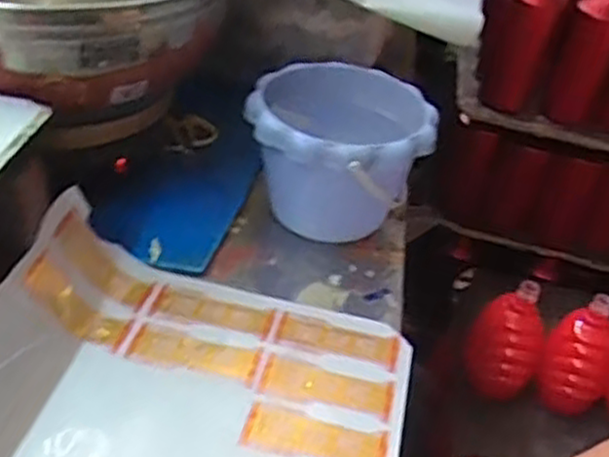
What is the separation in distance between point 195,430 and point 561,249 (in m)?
1.030

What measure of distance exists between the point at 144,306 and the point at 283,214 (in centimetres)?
15.4

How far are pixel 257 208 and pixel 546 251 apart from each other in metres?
0.811

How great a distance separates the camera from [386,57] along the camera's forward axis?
3.053 feet

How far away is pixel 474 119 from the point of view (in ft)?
4.039

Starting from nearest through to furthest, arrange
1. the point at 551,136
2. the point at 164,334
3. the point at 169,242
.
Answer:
the point at 164,334 → the point at 169,242 → the point at 551,136

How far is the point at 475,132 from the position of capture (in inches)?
48.67

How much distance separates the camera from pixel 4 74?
518mm

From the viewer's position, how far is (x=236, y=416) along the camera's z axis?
0.500 meters

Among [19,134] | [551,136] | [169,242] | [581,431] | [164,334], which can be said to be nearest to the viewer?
[19,134]

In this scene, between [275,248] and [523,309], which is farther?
[523,309]

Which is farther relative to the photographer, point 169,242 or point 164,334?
point 169,242

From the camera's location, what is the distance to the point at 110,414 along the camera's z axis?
0.487m

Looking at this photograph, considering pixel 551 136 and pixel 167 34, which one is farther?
pixel 551 136

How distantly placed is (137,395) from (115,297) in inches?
3.63

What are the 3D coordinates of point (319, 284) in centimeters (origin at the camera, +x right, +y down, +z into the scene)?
(1.2, 4.5, 61.6)

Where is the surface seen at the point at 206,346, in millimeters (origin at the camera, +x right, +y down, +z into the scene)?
(-70, 84, 545)

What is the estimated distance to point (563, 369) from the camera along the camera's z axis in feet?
3.276

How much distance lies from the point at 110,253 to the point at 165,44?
161 mm

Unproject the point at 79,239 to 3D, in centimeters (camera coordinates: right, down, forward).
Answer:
(-16.4, 0.8, 55.9)

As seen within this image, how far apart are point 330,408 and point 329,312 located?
97 millimetres

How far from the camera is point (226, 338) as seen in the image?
1.819 ft

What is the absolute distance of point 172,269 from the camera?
0.605 metres
